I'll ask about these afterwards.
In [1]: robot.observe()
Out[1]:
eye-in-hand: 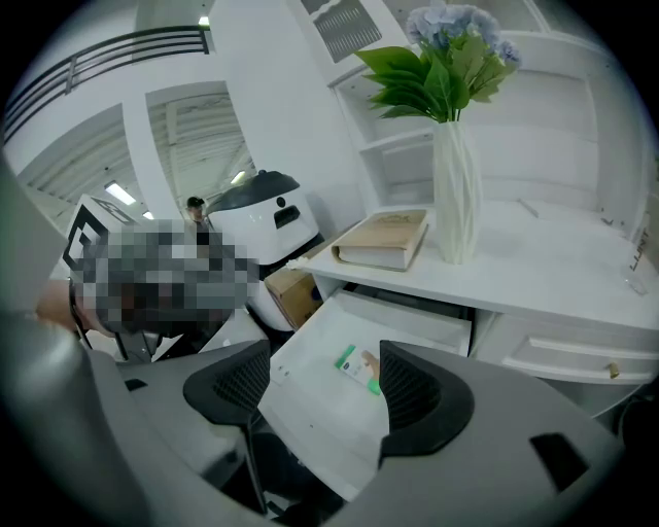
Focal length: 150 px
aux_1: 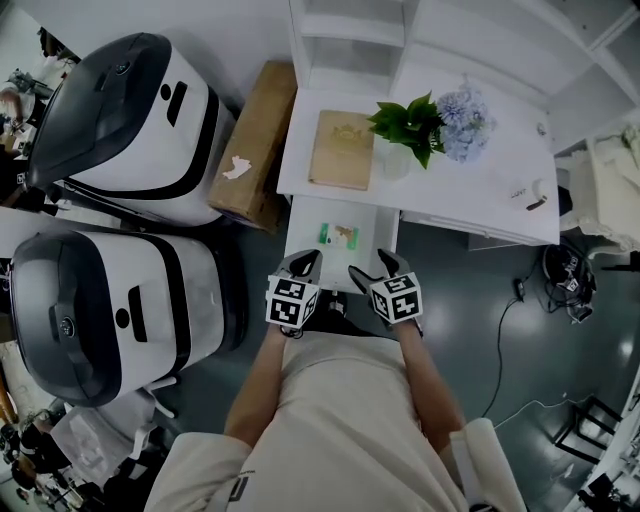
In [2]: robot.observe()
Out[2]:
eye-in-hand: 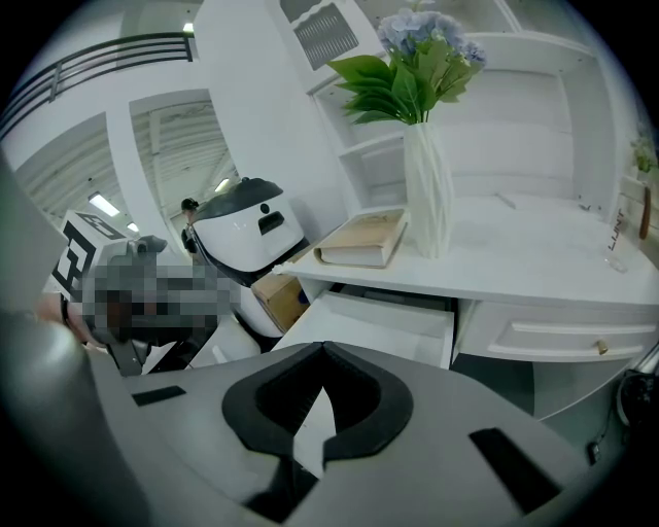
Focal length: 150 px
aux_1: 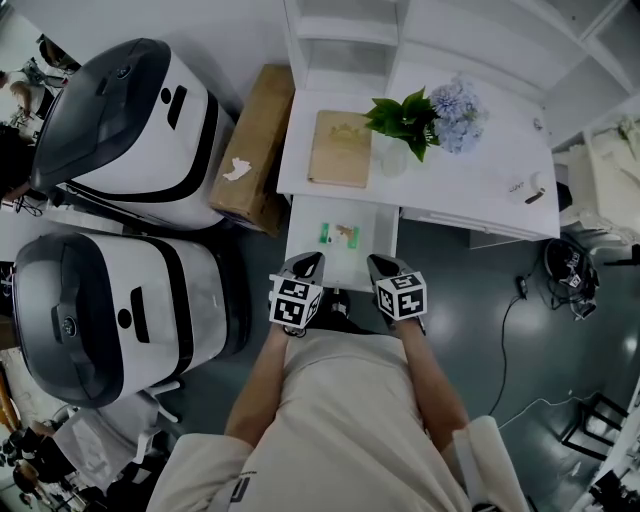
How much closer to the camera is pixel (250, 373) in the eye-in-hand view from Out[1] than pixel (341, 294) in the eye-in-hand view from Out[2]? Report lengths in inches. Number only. 14.3
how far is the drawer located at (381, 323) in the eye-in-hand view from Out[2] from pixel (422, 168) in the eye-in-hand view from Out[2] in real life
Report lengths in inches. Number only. 13.7
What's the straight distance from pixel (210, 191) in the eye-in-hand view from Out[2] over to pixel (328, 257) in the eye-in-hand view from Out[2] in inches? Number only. 203.2
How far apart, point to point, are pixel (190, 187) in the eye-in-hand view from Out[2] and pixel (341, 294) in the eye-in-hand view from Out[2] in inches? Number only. 188.4
